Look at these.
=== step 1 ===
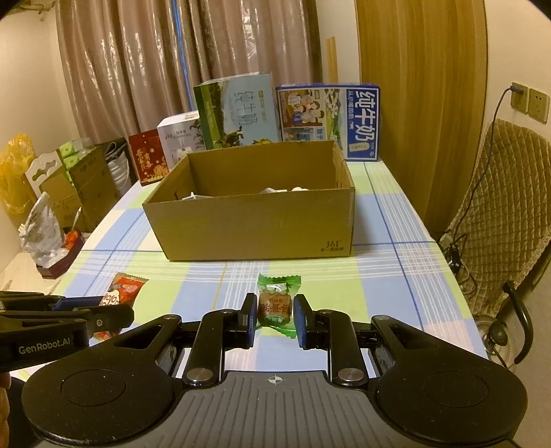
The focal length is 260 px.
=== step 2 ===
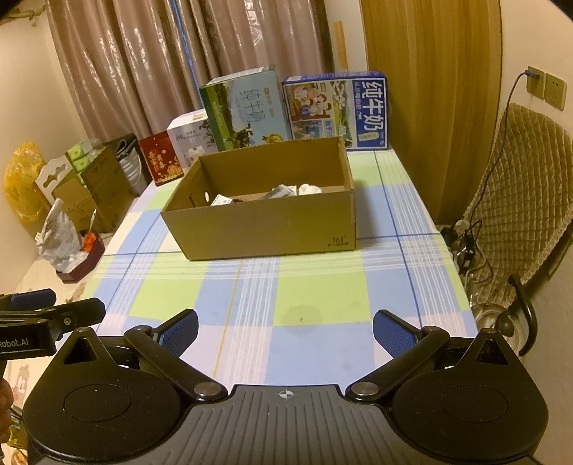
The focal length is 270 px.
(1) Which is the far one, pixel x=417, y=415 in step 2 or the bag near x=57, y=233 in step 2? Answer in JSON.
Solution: {"answer": "bag near x=57, y=233 in step 2"}
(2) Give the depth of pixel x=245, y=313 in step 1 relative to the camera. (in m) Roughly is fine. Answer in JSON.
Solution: {"answer_m": 0.10}
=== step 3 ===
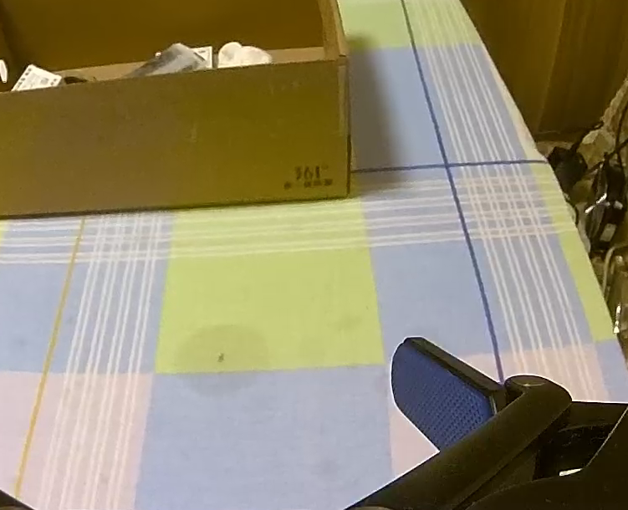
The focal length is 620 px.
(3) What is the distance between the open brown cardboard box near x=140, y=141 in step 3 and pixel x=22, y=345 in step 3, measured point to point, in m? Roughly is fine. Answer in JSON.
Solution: {"answer_m": 0.17}
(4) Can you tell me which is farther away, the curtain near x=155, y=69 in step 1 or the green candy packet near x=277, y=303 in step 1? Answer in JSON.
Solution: {"answer": "curtain"}
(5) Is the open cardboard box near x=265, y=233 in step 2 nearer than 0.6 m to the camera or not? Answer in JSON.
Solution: {"answer": true}
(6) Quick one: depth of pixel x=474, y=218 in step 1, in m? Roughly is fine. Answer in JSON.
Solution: {"answer_m": 0.72}
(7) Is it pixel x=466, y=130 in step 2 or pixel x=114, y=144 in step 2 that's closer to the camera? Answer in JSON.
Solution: {"answer": "pixel x=466, y=130 in step 2"}
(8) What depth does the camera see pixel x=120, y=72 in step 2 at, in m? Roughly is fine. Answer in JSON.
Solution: {"answer_m": 1.20}
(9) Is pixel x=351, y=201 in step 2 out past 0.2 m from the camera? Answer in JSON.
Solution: {"answer": true}
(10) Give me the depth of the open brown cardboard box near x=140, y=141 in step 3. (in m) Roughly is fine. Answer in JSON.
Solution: {"answer_m": 0.42}
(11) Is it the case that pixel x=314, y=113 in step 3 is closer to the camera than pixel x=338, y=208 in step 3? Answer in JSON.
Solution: {"answer": true}
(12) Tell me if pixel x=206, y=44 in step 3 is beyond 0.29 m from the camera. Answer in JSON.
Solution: {"answer": true}
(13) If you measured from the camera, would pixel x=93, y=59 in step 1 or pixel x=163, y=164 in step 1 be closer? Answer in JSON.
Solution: {"answer": "pixel x=163, y=164 in step 1"}
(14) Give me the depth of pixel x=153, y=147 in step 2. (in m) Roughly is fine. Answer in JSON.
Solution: {"answer_m": 0.71}
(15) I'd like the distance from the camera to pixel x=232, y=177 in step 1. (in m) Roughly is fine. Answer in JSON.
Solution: {"answer_m": 0.58}
